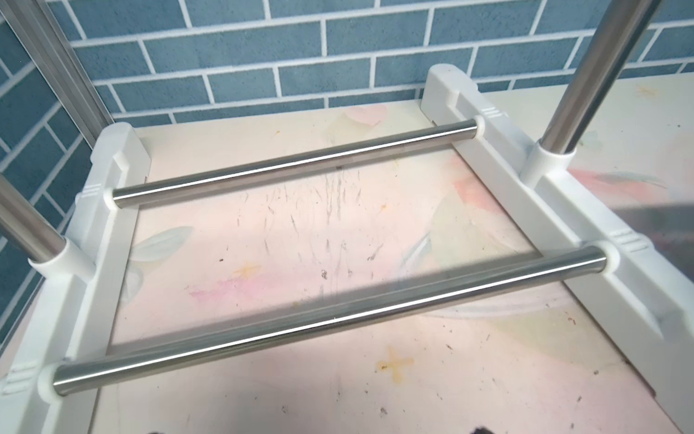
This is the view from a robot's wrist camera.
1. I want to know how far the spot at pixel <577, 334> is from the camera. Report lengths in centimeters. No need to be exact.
20 centimeters
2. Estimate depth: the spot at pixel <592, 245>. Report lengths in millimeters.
208 millimeters
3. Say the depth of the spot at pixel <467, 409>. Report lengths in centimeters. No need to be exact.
17 centimeters
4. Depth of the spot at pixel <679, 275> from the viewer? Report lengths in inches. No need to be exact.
7 inches
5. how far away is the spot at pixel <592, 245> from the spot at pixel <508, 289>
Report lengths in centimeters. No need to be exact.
6 centimeters
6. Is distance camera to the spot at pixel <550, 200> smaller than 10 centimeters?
no
